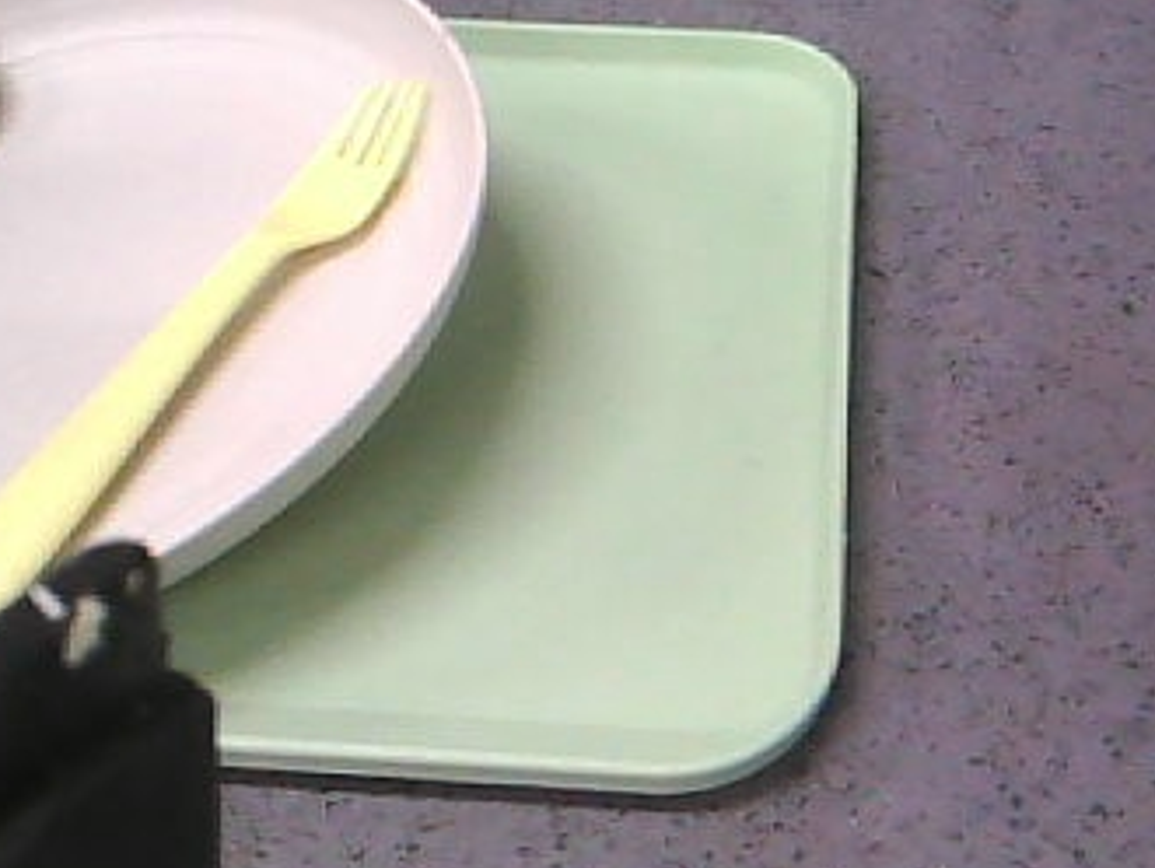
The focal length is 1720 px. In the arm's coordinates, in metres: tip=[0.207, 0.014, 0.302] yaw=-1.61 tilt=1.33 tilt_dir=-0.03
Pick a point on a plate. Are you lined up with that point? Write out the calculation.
Plate: at (162, 71)
Where the gripper would land if lowered straight down: below the picture
Error right in the picture ≈ -0.177 m
Error up in the picture ≈ 0.363 m
Picture right, in the arm's axes = (cos(yaw), sin(yaw)) = (cos(-1.61), sin(-1.61)) = (-0.039, -0.999)
Picture up, in the arm's axes = (-sin(yaw), cos(yaw)) = (0.999, -0.039)
Move = error right * picture right + error up * picture up = -0.177 * (-0.039, -0.999) + 0.363 * (0.999, -0.039) = (0.370, 0.163) m
Target = tip + move = (0.207, 0.014) + (0.370, 0.163) = (0.577, 0.177) m
Distance to move = sqrt(0.370^2 + 0.163^2) = 0.404 m
Lined up (within 0.02 m)? 0.404 >= 0.02, so no
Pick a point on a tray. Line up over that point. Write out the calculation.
Tray: at (568, 579)
Where the gripper would land if lowered straight down: below the picture
Error right in the picture ≈ -0.045 m
Error up in the picture ≈ 0.180 m
Picture right, in the arm's axes = (cos(yaw), sin(yaw)) = (cos(-1.61), sin(-1.61)) = (-0.039, -0.999)
Picture up, in the arm's axes = (-sin(yaw), cos(yaw)) = (0.999, -0.039)
Move = error right * picture right + error up * picture up = -0.045 * (-0.039, -0.999) + 0.180 * (0.999, -0.039) = (0.182, 0.038) m
Target = tip + move = (0.207, 0.014) + (0.182, 0.038) = (0.389, 0.052) m
Distance to move = sqrt(0.182^2 + 0.038^2) = 0.186 m
Already lined up (within 0.02 m)? 0.186 >= 0.02, so no
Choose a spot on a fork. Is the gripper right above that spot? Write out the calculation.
Fork: at (351, 176)
Where the gripper would land if lowered straight down: below the picture
Error right in the picture ≈ -0.112 m
Error up in the picture ≈ 0.311 m
Picture right, in the arm's axes = (cos(yaw), sin(yaw)) = (cos(-1.61), sin(-1.61)) = (-0.039, -0.999)
Picture up, in the arm's axes = (-sin(yaw), cos(yaw)) = (0.999, -0.039)
Move = error right * picture right + error up * picture up = -0.112 * (-0.039, -0.999) + 0.311 * (0.999, -0.039) = (0.315, 0.100) m
Target = tip + move = (0.207, 0.014) + (0.315, 0.100) = (0.522, 0.114) m
Distance to move = sqrt(0.315^2 + 0.100^2) = 0.330 m
Lined up (within 0.02 m)? 0.330 >= 0.02, so no
